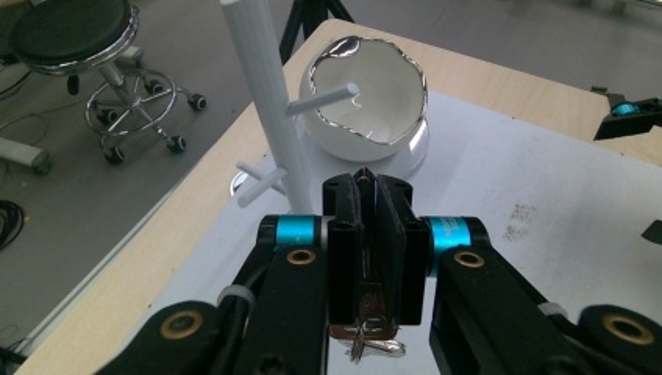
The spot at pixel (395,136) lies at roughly 35.7 centimetres from the camera.
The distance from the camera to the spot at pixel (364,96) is 40.3 centimetres.
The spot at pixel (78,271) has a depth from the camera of 102.3 centimetres.
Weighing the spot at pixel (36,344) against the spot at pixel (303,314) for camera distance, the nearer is the spot at pixel (303,314).
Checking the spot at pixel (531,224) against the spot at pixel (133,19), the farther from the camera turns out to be the spot at pixel (133,19).
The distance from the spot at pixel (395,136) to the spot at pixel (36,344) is 114.1 centimetres.
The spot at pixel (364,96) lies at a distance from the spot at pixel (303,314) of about 37.3 centimetres.
